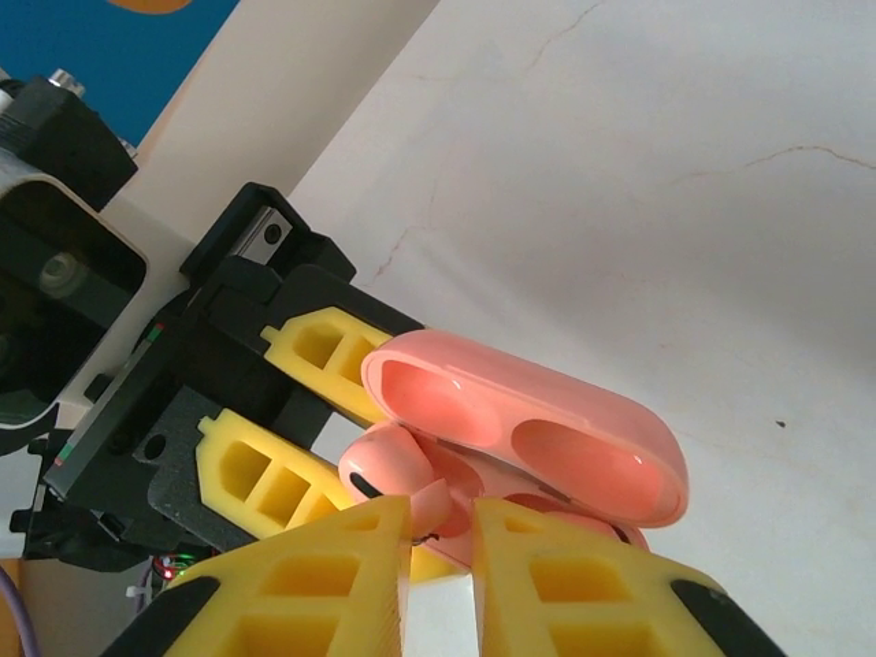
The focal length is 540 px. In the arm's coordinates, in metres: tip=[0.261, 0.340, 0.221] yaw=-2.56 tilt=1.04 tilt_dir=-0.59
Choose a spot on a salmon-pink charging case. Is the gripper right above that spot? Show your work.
Salmon-pink charging case: at (507, 427)
Spot straight below the gripper: (442, 521)
Offset right in the image ≈ 0.013 m
Offset up in the image ≈ 0.015 m
Image right, in the arm's axes = (cos(yaw), sin(yaw)) = (cos(-2.56), sin(-2.56)) = (-0.836, -0.549)
Image up, in the arm's axes = (-sin(yaw), cos(yaw)) = (0.549, -0.836)
Move = offset right × image right + offset up × image up = 0.013 × (-0.836, -0.549) + 0.015 × (0.549, -0.836) = (-0.003, -0.020) m
New position = tip + move = (0.261, 0.340) + (-0.003, -0.020) = (0.258, 0.320) m
Distance to move = √((-0.003)² + (-0.020)²) = 0.02022 m
Lined up (within 0.02 m)? 0.02022 ≥ 0.02, so no
